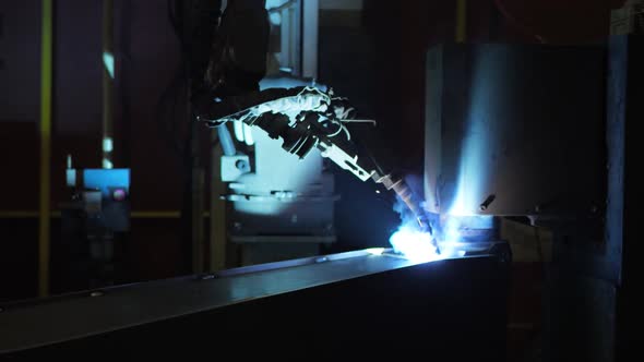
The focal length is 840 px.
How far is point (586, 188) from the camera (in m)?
2.146
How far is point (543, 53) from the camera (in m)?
2.119
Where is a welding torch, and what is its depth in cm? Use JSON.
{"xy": [310, 132], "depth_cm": 213.7}
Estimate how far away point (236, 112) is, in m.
2.088
